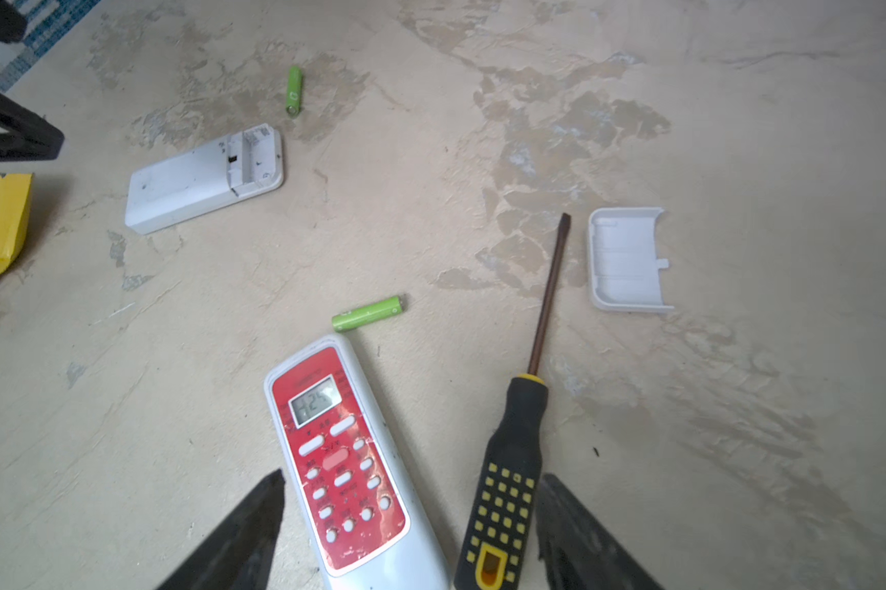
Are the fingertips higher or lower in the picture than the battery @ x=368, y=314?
In the picture, the fingertips appear lower than the battery @ x=368, y=314.
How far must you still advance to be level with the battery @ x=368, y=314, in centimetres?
Estimated 12.0 cm.
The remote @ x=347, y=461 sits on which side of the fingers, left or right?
For the remote @ x=347, y=461, it's left.
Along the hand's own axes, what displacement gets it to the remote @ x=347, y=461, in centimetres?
Move 2.9 cm to the left, 5.8 cm down and 6.0 cm forward.
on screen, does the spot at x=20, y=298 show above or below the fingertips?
In the 2D image, the spot at x=20, y=298 is above the fingertips.
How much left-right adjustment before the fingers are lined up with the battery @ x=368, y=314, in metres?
It comes to 0.022 m to the left.
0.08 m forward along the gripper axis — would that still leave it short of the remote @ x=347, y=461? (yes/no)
No.
